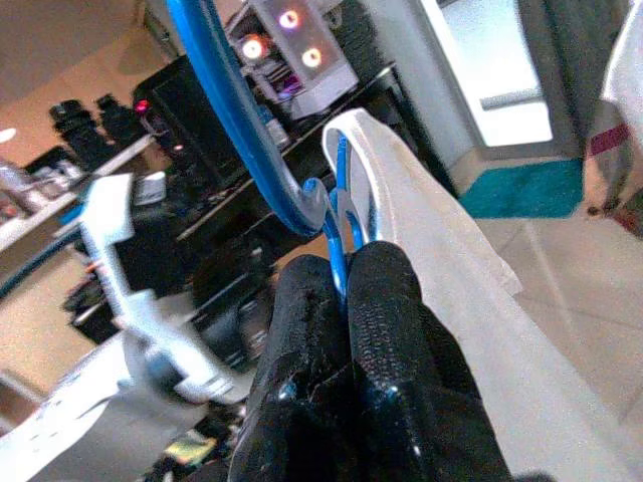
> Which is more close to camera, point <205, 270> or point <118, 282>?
point <118, 282>
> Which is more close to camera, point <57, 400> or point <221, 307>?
point <221, 307>
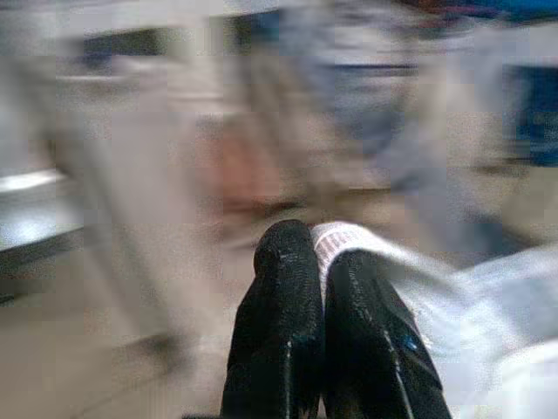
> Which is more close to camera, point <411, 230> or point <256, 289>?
point <256, 289>
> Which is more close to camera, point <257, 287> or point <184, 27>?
point <257, 287>
